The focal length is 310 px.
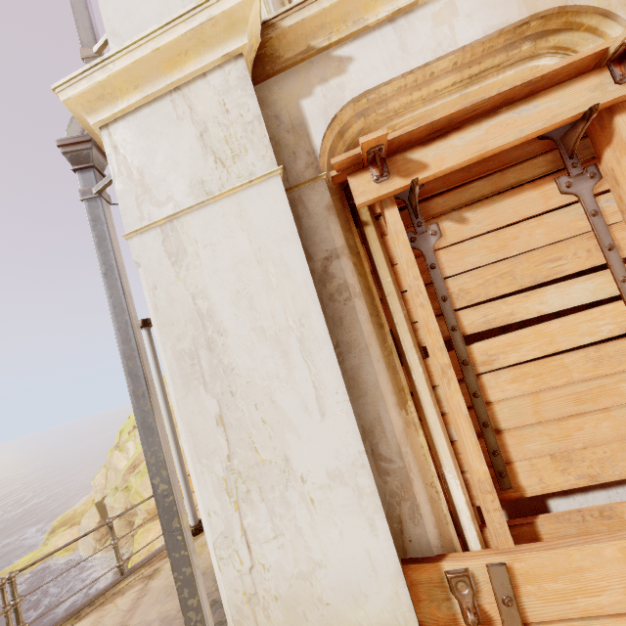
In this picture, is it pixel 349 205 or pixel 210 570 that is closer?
pixel 349 205

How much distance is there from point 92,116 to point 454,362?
2619 mm

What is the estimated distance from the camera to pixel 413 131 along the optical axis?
1.64 meters

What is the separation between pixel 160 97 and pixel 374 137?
1.29 meters

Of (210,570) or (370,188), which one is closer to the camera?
(370,188)

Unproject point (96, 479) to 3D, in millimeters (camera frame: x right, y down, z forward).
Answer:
(-19673, 15144, 28422)

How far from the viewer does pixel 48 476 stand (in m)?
74.8

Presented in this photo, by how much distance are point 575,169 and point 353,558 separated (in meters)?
2.36

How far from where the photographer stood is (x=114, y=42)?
81.3 inches

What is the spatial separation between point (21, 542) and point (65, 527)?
12.3 metres

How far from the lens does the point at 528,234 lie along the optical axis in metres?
1.79

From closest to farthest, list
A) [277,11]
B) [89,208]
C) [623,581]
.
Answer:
[623,581]
[277,11]
[89,208]

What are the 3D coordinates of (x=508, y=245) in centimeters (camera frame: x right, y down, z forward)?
(113, -39, 181)

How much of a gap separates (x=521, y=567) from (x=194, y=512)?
6.29ft

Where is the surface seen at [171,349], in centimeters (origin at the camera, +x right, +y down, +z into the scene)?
(-80, 21, 177)

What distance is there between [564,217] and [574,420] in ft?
3.67

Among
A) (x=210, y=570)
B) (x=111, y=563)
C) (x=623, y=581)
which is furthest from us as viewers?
(x=111, y=563)

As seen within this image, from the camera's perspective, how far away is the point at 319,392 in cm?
158

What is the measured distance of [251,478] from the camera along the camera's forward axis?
164cm

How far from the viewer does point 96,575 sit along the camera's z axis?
76.9ft

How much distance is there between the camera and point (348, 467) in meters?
1.54

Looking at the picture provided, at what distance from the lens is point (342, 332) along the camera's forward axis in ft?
5.91

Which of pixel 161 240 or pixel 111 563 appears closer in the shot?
pixel 161 240
